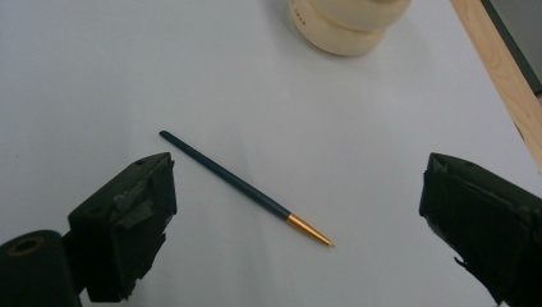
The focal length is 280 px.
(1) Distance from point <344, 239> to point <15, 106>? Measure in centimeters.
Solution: 24.8 centimeters
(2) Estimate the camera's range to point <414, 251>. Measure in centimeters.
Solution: 21.8 centimeters
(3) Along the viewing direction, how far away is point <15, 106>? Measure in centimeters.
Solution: 18.6 centimeters
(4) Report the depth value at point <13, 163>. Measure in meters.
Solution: 0.174 meters
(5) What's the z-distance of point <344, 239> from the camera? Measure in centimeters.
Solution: 20.8 centimeters
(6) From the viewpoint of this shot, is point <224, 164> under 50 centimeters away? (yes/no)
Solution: Yes
